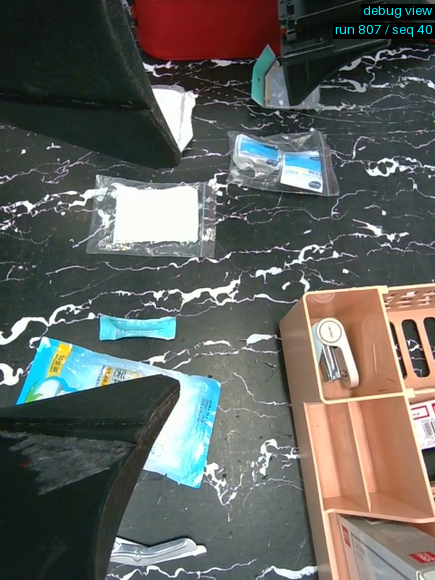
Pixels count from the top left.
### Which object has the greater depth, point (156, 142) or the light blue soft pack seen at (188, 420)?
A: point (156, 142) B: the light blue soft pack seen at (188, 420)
B

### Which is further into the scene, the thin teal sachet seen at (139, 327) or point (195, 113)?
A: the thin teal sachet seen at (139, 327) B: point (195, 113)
B

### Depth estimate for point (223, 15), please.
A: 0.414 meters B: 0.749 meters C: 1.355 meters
A

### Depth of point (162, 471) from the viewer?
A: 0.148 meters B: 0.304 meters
B

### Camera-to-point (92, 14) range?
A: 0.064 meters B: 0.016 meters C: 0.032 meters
A

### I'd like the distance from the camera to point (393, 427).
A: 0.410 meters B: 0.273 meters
B

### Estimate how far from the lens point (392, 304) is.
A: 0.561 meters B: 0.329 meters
B

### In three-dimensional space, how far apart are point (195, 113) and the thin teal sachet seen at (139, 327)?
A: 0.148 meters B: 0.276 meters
B

